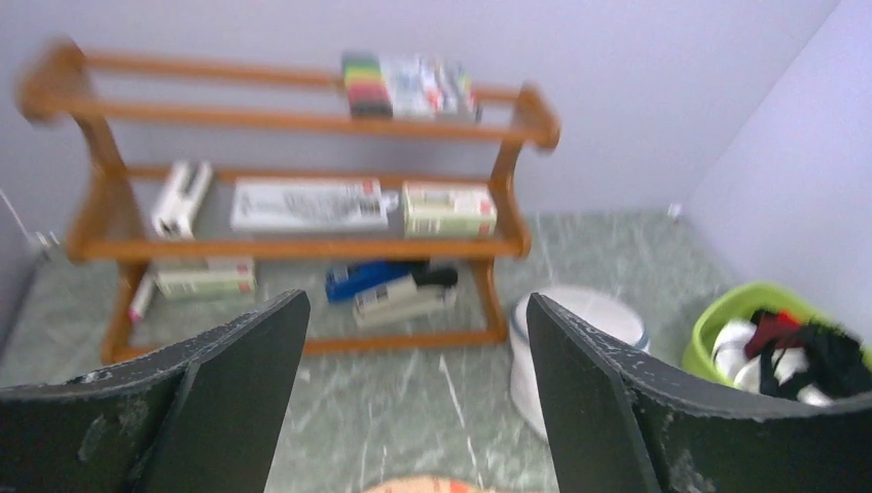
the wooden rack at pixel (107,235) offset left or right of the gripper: Left: 13 inches
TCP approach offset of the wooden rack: 8 inches
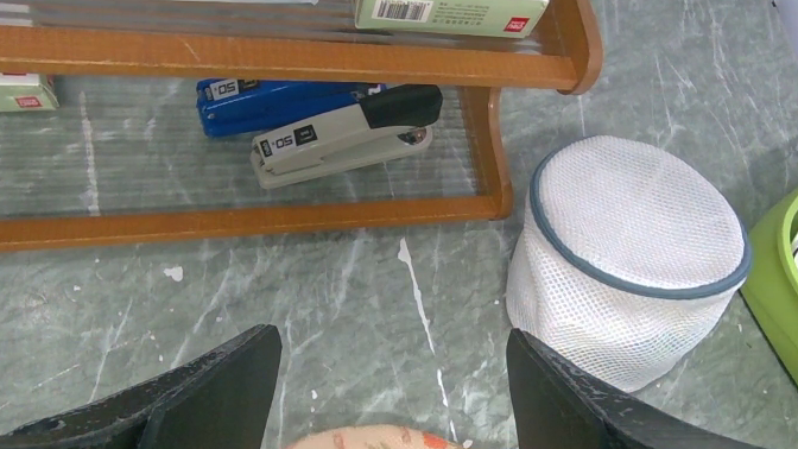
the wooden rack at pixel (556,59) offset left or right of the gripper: Right: 4 inches
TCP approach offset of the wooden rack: 9 inches
